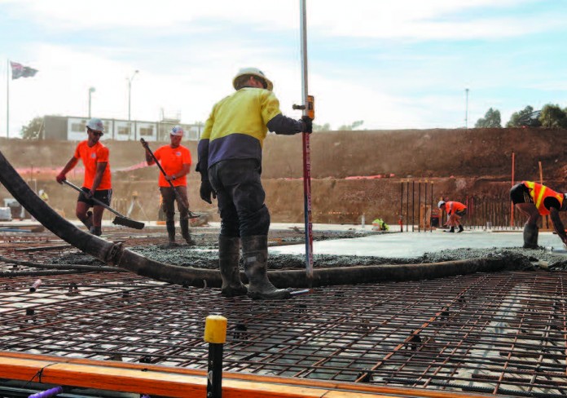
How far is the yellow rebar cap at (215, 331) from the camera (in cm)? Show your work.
Edges: (215, 314), (215, 343)
Real span ≈ 7.7 cm
Span in the image = 343 − 314 = 29 px
Focal length ≈ 640 px
Depth = focal length × real span / span in the image = 640 × 7.7 / 29 = 169.9 cm
